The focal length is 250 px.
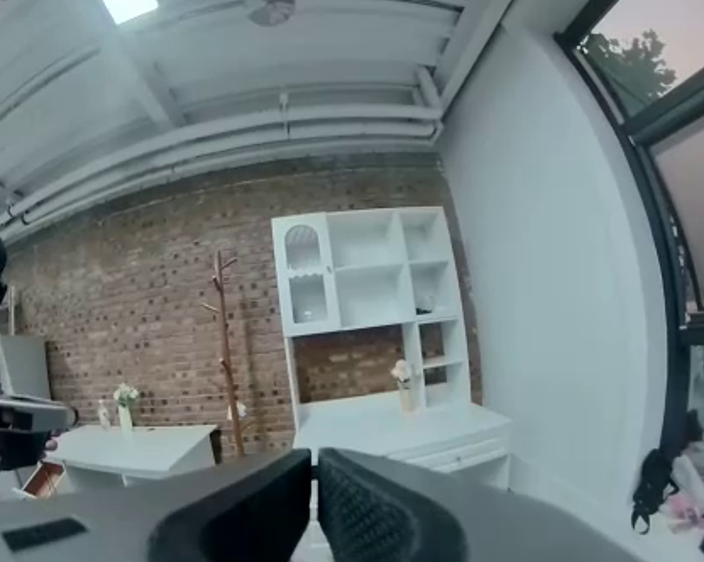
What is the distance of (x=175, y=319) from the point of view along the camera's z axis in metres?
1.461

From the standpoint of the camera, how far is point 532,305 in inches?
49.90

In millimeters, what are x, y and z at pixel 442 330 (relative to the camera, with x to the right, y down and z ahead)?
(584, 306, 1605)

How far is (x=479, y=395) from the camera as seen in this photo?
169.5 cm

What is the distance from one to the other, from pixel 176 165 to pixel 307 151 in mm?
931

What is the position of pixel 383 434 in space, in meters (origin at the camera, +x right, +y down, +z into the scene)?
(0.161, 0.693, 1.051)

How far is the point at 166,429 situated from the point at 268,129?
2067 mm

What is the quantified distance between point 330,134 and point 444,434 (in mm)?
1815

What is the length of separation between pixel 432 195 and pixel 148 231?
2.117 metres

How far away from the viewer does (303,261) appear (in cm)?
135.6

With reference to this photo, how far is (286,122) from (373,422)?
1.838 metres

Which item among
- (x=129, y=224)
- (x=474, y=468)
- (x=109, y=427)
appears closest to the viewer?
(x=474, y=468)

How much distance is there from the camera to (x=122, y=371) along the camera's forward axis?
1.318 meters

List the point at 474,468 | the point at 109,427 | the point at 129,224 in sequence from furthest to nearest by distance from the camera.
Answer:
the point at 129,224 → the point at 109,427 → the point at 474,468

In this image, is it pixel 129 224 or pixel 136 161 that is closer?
pixel 136 161

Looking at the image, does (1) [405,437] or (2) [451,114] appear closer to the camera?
(1) [405,437]

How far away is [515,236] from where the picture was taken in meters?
1.370

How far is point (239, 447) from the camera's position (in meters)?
1.015

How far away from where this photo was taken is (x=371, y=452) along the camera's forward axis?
2.904 feet

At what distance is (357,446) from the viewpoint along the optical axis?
0.953 m

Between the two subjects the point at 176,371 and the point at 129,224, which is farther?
the point at 129,224

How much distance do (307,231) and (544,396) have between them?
155.0 cm

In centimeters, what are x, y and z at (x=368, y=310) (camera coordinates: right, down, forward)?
(10.1, 17.9, 157.4)
